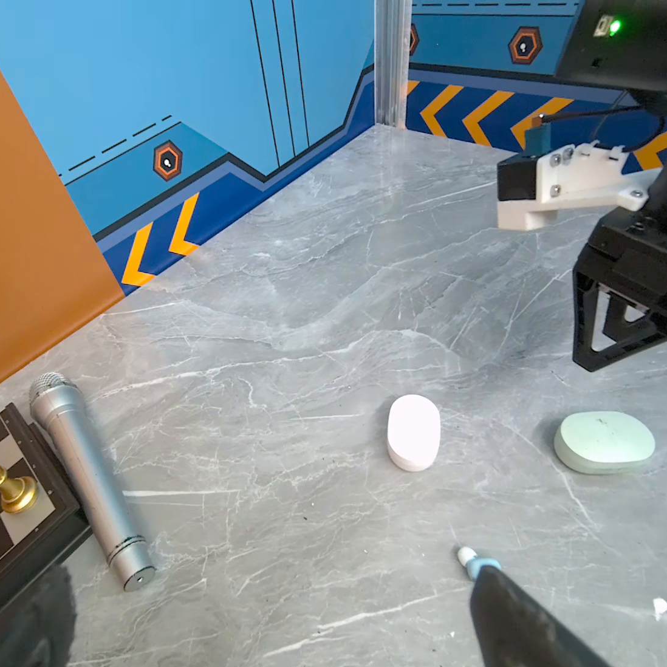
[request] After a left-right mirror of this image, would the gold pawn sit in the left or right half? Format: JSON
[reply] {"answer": "right"}
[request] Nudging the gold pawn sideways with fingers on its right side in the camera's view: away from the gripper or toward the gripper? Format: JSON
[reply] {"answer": "away from the gripper"}
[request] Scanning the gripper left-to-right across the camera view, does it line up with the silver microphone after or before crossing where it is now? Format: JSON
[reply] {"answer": "before"}
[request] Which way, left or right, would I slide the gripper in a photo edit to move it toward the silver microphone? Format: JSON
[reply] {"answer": "left"}
